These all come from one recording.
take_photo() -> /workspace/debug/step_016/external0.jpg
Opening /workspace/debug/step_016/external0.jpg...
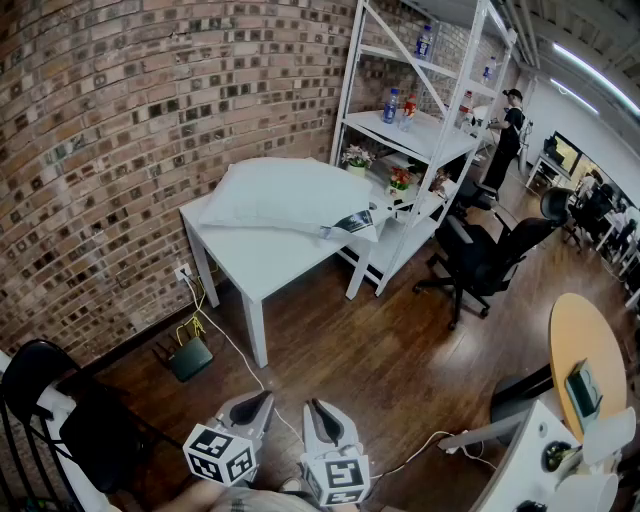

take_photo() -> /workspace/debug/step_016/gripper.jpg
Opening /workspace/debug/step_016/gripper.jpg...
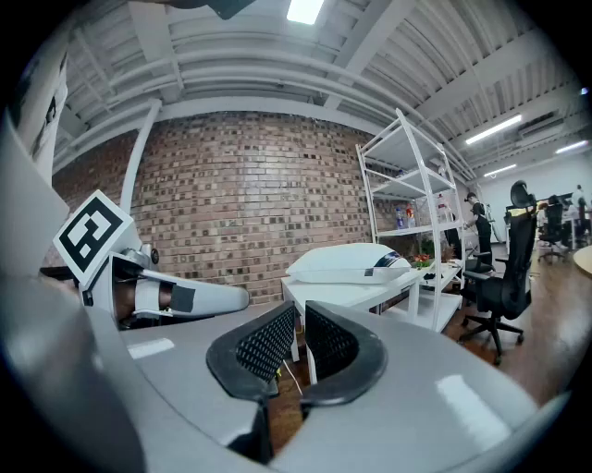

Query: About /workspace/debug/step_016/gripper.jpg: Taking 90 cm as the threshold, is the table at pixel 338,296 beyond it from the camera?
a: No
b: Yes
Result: a
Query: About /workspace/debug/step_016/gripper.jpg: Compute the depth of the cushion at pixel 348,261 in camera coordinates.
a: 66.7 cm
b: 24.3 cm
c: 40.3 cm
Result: a
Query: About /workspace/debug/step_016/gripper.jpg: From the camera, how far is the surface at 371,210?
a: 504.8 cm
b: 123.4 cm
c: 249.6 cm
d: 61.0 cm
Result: b
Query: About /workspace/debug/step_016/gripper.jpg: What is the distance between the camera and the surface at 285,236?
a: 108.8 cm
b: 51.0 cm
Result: a
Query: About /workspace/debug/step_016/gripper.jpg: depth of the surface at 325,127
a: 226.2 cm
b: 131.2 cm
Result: b
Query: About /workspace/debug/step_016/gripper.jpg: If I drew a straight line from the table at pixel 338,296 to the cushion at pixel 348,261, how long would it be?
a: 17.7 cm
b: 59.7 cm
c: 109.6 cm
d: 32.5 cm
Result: a
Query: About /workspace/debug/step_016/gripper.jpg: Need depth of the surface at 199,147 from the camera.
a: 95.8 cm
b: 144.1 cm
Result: a
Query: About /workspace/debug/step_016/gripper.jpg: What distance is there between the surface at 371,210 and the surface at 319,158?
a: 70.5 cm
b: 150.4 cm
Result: a
